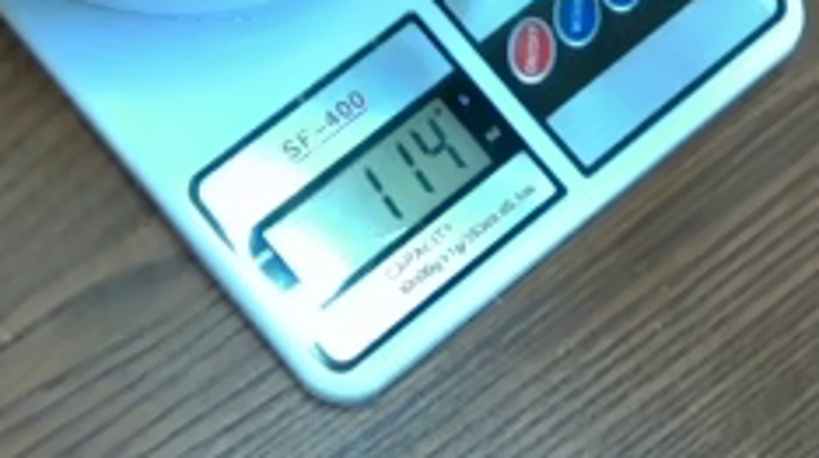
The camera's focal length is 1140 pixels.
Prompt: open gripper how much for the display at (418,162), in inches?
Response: 0.8 inches

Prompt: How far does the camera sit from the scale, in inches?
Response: 10.3 inches

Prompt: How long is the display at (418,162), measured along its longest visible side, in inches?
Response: 2.0 inches

